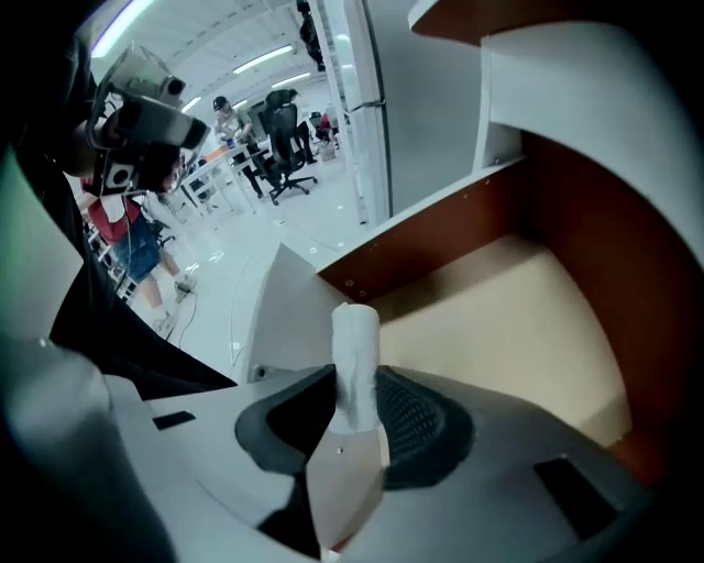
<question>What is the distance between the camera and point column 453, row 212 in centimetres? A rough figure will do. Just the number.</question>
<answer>16</answer>
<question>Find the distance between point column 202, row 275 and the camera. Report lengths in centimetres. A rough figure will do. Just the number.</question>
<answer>131</answer>
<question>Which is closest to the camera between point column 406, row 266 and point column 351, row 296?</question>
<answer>point column 406, row 266</answer>
